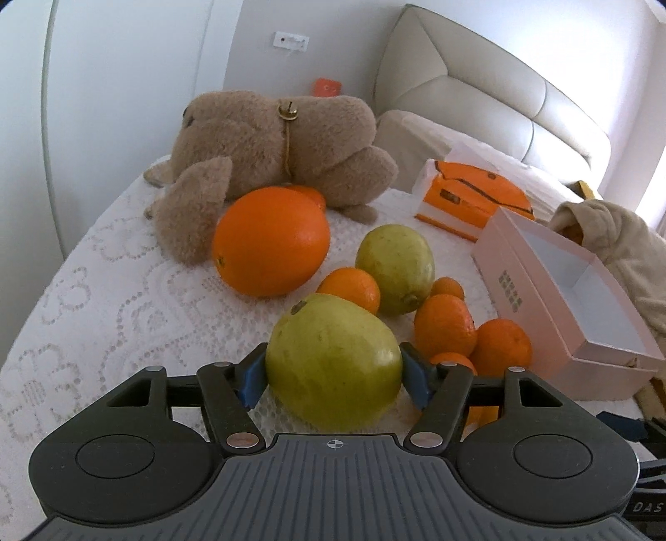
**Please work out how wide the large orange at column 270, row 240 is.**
7.8 cm

